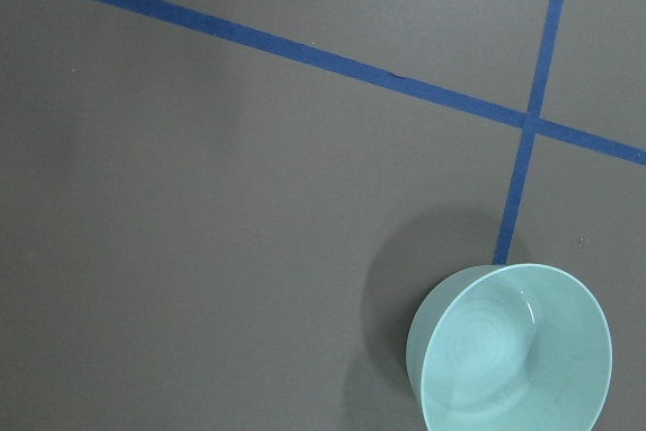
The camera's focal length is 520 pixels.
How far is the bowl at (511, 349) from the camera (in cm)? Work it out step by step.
True size ~ 11.4 cm
Edges: (407, 347), (611, 347)
Size in pixels = 611 - 407 = 204 px
Depth = focal length * true size / size in pixels = 520 * 11.4 / 204 = 29.1 cm
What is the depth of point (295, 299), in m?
0.294
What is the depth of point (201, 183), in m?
0.279
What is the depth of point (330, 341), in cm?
30.0
